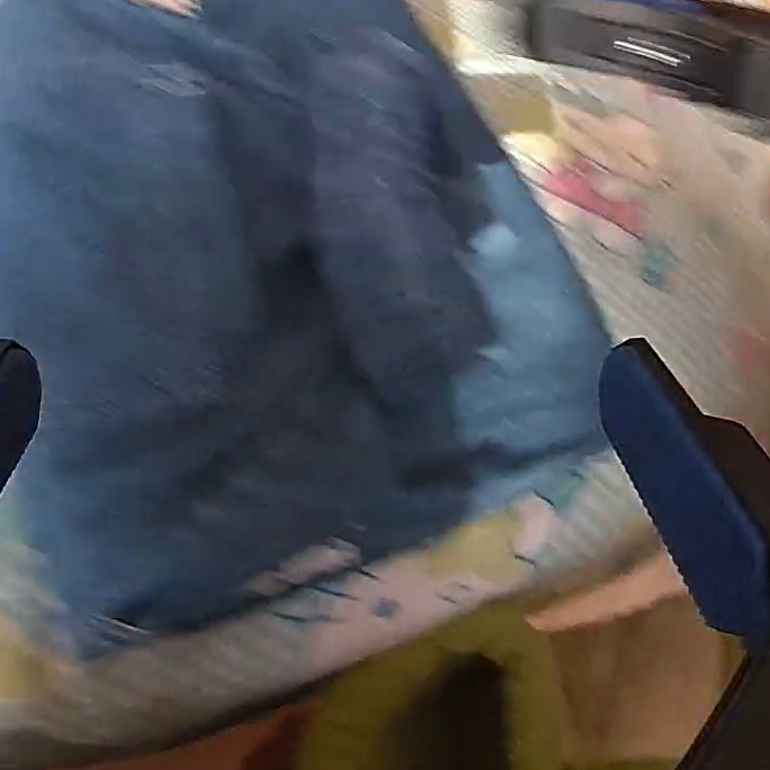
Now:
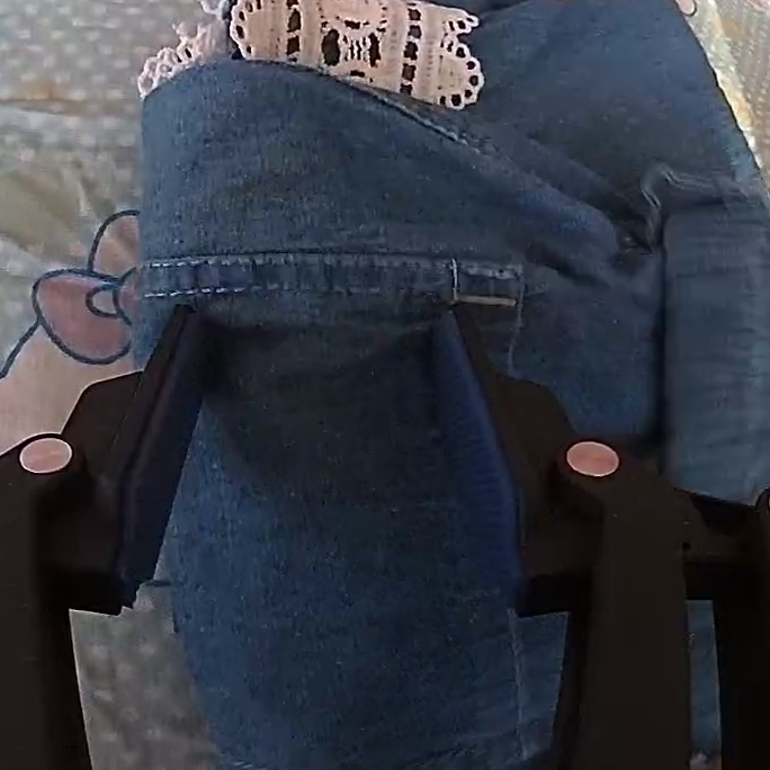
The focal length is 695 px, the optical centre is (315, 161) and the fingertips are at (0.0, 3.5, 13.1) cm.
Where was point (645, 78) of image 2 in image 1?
out of view
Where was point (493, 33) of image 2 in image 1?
out of view
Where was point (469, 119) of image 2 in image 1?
[179, 21]
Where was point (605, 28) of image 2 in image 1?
out of view
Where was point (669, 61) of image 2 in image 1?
out of view
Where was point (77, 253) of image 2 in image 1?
out of view
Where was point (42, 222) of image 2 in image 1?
out of view
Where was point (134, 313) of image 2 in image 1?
out of view
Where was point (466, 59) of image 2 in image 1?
out of view
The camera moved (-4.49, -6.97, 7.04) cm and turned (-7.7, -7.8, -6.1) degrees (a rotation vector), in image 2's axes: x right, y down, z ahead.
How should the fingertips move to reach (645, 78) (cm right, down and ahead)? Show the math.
In image 1: out of view, so can't triangulate
Depth by eye: about 19.0 cm
Right of the camera: about 9.9 cm
Down from the camera: about -2.5 cm
From the fingertips = (right, down, depth) - fingertips = (9.9, -2.5, 19.0) - (0.0, 3.5, 13.1) = (9.9, -6.0, 5.9) cm
Between the fingers? no
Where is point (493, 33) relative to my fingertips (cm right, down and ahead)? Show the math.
In image 1: out of view, so can't triangulate
Depth by eye: about 17.7 cm
Right of the camera: about 4.7 cm
Down from the camera: about -3.4 cm
From the fingertips = (right, down, depth) - fingertips = (4.7, -3.4, 17.7) - (0.0, 3.5, 13.1) = (4.7, -6.9, 4.6) cm
Between the fingers? no
